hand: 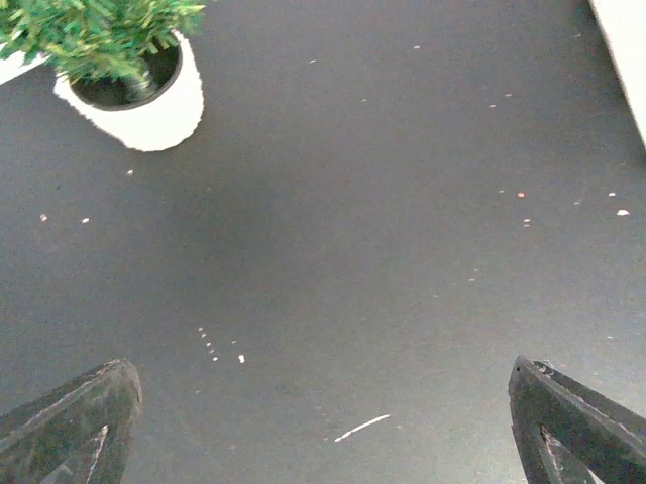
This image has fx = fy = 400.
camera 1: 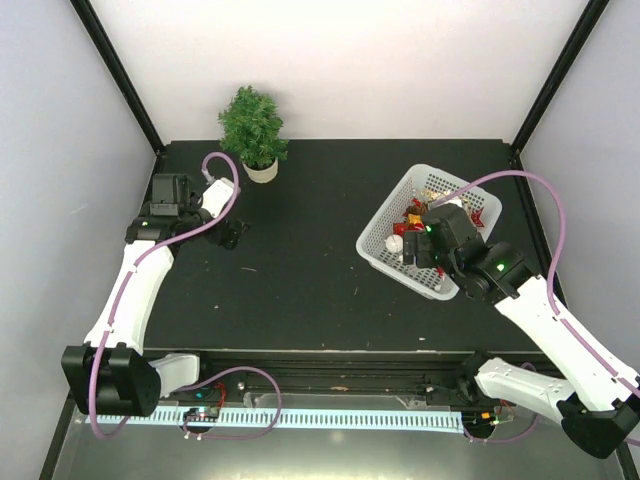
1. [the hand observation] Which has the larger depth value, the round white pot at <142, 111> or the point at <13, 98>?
the point at <13, 98>
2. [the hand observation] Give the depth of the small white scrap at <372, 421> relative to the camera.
~28.2cm
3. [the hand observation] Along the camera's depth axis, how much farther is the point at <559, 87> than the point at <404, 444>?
~9.9cm
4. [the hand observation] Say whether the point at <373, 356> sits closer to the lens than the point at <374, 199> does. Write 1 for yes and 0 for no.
1
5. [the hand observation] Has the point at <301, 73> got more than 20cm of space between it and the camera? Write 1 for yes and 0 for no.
1
